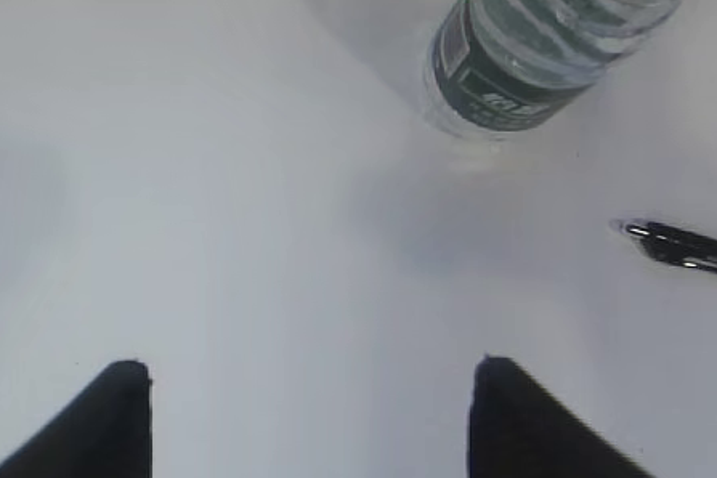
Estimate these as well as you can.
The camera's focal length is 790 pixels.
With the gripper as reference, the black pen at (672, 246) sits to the right.
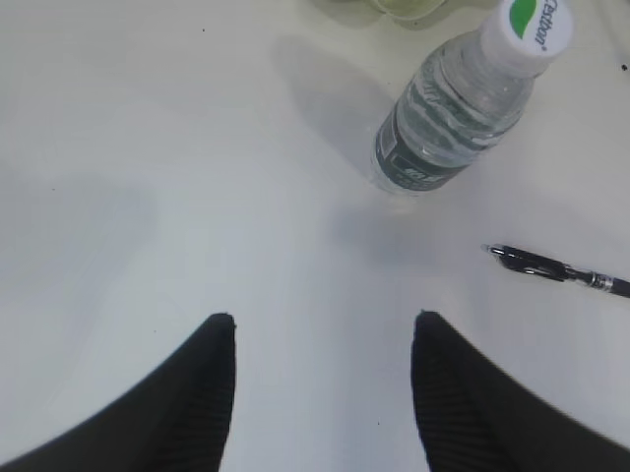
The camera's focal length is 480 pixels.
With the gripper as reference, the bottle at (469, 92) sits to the right.
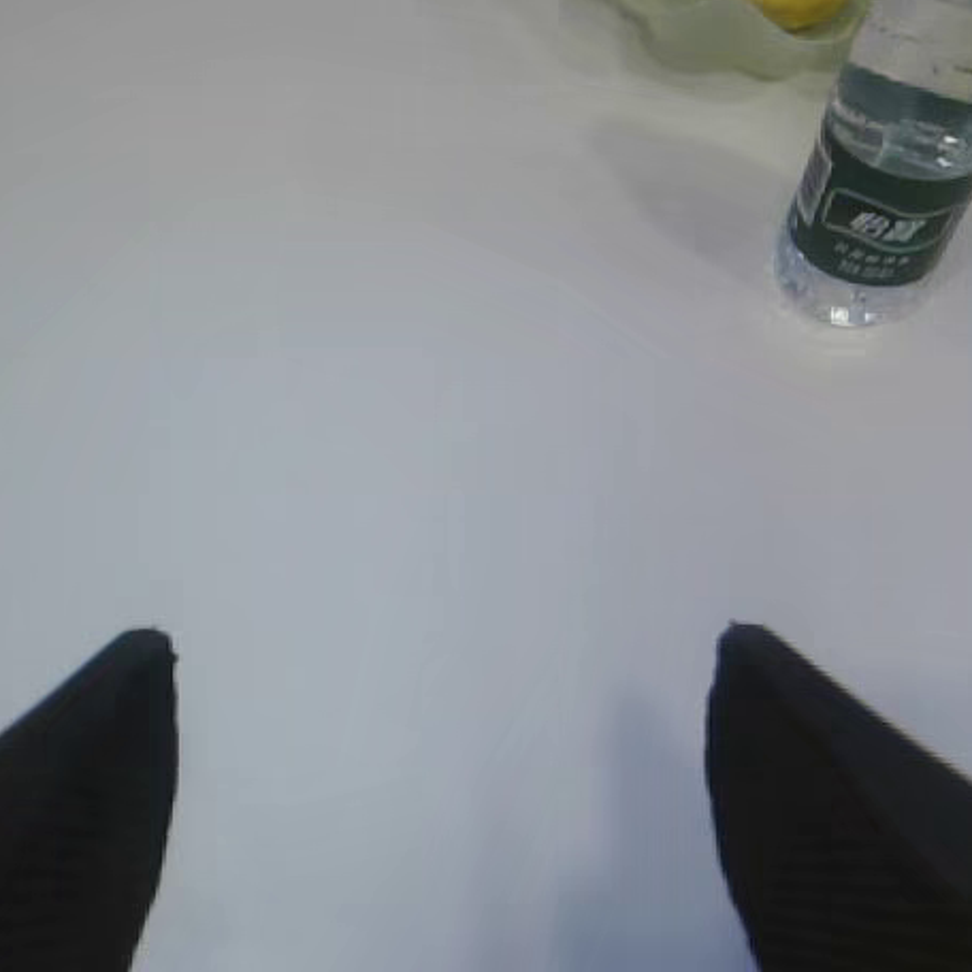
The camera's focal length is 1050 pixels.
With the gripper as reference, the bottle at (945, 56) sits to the right.
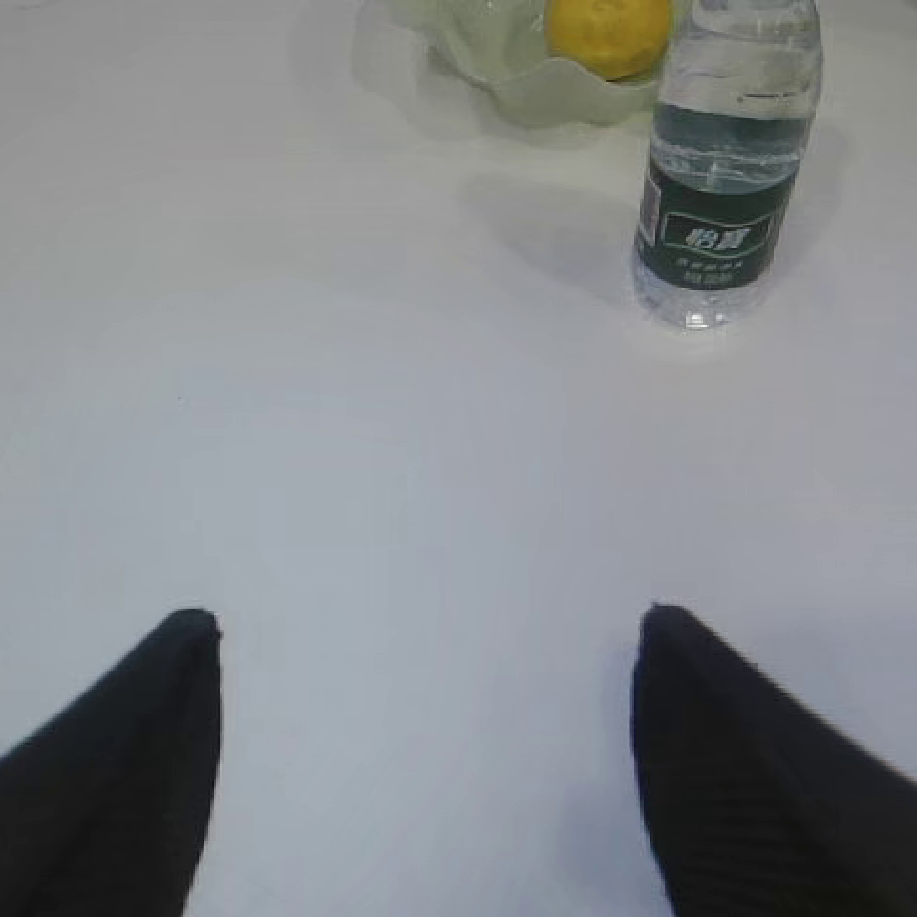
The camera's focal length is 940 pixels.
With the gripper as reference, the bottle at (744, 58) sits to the right.
